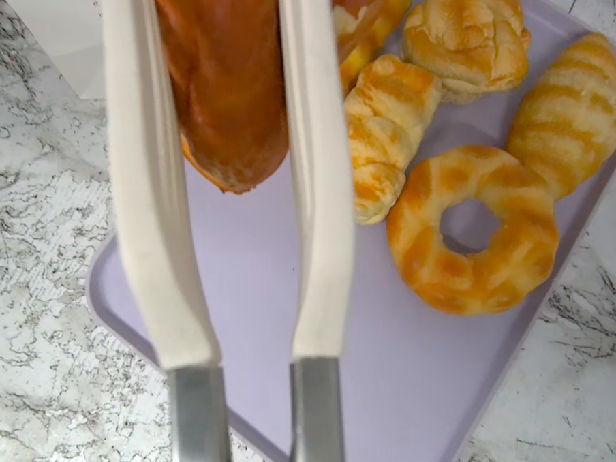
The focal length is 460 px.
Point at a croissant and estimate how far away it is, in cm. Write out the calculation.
Location: (566, 130)
Edge pixels: (539, 79), (614, 149)
Size in pixels = √((614 - 539)² + (149 - 79)²) = 103 px
True size ≈ 6.5 cm
Distance = focal length × true size / size in pixels = 460 × 6.5 / 103 = 29.0 cm
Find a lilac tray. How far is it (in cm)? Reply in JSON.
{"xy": [425, 363], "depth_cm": 31.2}
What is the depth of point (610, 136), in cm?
30.2
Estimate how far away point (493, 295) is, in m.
0.29
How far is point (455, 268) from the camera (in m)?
0.30
